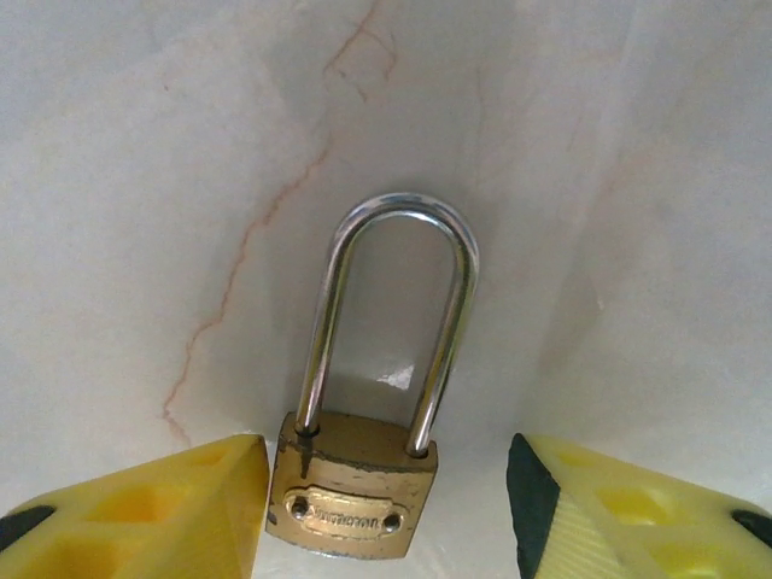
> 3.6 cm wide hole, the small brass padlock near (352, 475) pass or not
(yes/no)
yes
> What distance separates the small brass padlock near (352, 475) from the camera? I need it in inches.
3.2 in.
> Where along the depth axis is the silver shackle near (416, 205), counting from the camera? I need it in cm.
About 7.4 cm from the camera.
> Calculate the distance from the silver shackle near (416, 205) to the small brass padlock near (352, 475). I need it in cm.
4.7 cm or so.
